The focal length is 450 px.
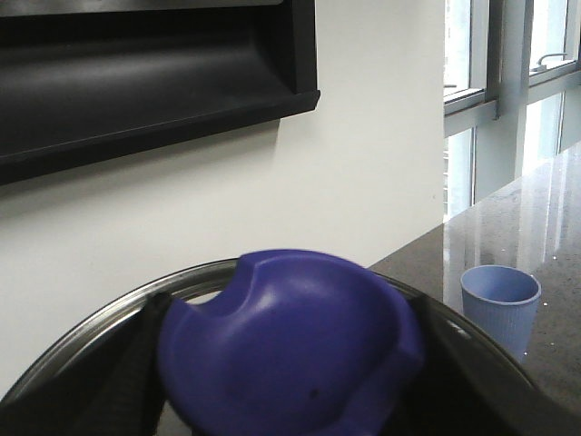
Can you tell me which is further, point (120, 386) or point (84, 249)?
point (84, 249)

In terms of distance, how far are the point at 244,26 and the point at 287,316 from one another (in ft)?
1.50

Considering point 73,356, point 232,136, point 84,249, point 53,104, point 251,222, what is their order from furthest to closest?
point 251,222, point 232,136, point 84,249, point 53,104, point 73,356

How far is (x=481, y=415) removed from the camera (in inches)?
2.60

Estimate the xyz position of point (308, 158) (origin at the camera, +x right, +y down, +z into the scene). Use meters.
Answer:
(0.024, -0.059, 0.633)

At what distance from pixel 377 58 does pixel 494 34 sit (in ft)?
3.60

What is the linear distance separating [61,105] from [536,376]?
560mm

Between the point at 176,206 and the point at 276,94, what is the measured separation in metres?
0.17

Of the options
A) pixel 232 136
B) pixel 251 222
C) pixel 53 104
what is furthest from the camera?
pixel 251 222

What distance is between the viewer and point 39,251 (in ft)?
1.40

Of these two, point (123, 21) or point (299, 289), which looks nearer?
point (299, 289)

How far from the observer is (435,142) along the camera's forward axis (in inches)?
32.82

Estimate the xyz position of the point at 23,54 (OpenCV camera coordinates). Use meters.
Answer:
(-0.214, -0.116, 0.361)

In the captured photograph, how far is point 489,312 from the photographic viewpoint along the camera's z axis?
1.614 feet

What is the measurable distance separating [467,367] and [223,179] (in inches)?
19.31

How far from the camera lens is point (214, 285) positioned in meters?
0.20

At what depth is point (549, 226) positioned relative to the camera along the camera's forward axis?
0.85 meters

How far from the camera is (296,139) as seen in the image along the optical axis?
2.009 feet

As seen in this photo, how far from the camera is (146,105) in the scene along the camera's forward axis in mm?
415

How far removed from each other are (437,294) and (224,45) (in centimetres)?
47.0

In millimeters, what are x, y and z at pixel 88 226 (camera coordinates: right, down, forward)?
(-203, 27, 452)

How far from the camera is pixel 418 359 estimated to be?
85mm

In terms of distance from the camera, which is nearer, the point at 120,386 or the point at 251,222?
the point at 120,386
